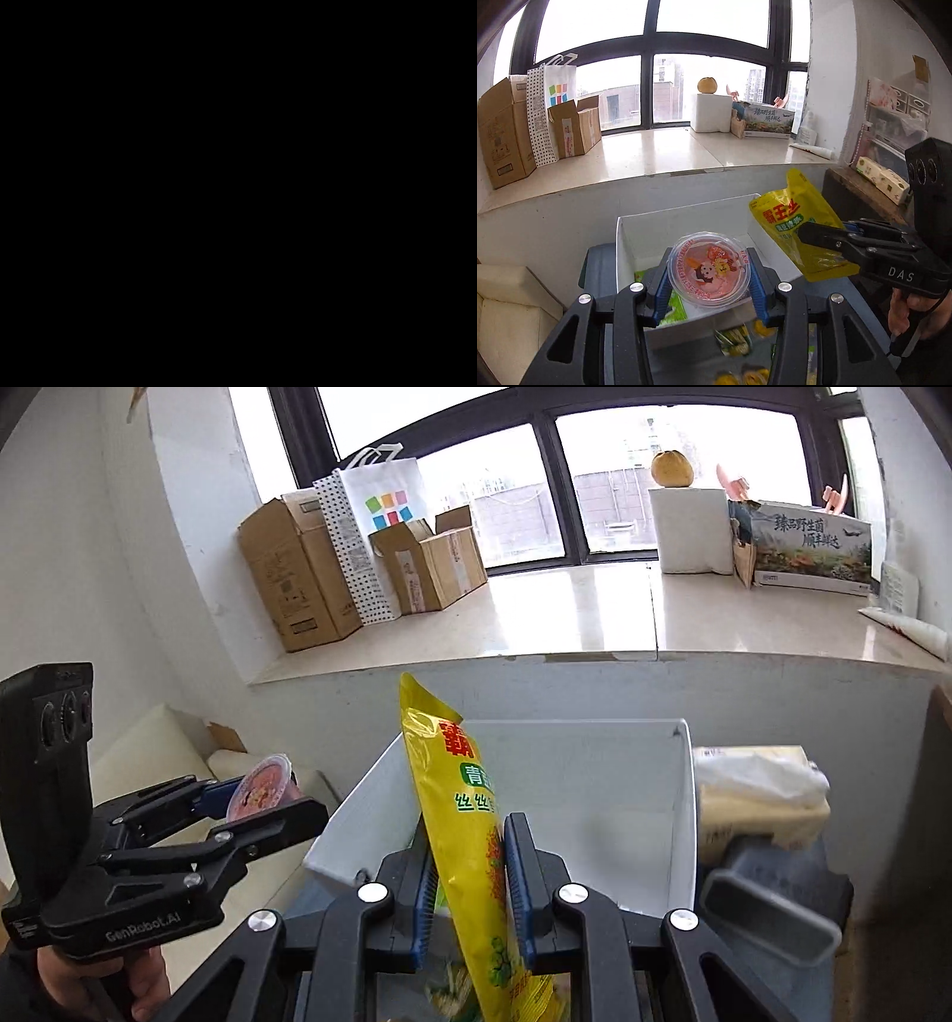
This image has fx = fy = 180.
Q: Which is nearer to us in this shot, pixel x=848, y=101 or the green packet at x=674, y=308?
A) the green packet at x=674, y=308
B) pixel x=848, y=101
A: A
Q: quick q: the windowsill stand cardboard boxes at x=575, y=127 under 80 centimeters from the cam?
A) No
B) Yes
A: B
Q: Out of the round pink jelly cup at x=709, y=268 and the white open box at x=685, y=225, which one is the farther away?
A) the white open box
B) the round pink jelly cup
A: A
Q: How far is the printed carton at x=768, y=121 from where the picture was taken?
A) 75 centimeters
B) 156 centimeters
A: A
